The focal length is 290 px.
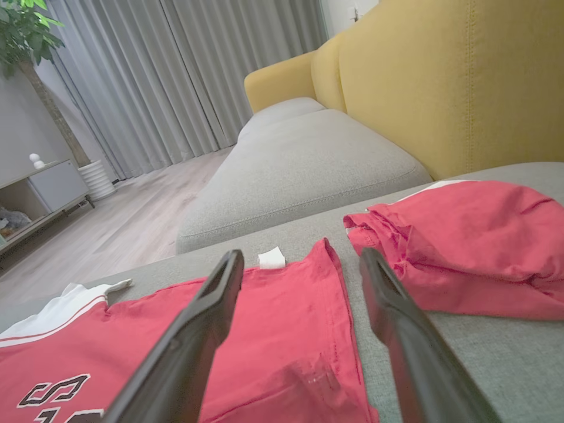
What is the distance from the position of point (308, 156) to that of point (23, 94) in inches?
134.30

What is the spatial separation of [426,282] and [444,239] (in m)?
0.043

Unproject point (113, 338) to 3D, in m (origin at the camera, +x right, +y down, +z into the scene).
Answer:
(-0.153, 0.115, 0.260)

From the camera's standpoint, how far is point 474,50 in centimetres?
43.0

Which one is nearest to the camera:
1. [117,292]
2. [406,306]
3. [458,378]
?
[458,378]

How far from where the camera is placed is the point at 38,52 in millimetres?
2585

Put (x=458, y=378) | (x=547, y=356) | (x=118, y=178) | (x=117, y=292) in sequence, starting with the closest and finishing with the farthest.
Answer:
(x=458, y=378) → (x=547, y=356) → (x=117, y=292) → (x=118, y=178)

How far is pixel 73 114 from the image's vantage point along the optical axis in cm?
343.2

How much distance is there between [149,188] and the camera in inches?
111.68

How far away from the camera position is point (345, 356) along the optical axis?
0.177m

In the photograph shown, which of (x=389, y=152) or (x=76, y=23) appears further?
(x=76, y=23)

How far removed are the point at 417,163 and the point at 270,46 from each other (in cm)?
322.2

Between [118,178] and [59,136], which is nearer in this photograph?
[59,136]

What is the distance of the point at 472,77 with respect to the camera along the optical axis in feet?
1.464

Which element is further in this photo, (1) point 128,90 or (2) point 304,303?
(1) point 128,90

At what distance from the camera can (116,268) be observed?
55.19 inches

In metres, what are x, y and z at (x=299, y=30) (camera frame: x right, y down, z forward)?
(0.190, -1.939, 3.238)

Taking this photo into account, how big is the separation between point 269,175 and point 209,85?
3.167 metres

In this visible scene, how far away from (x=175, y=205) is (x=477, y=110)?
6.353ft

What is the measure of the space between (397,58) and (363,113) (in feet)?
1.463

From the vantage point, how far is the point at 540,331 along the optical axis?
15.6 cm

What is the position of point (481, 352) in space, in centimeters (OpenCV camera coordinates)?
(11.8, 8.3, 15.7)

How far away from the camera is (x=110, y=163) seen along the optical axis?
3748 mm
